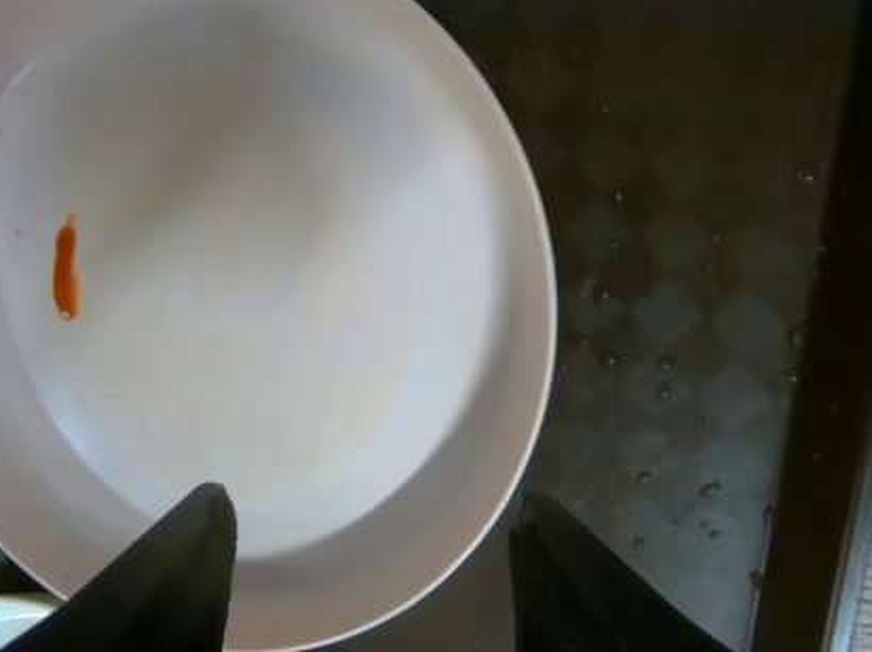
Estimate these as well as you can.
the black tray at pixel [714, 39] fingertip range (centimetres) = 13
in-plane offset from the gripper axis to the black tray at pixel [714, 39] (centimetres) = right 8 and up 5
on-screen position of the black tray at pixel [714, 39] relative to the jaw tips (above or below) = above
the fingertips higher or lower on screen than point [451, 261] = lower
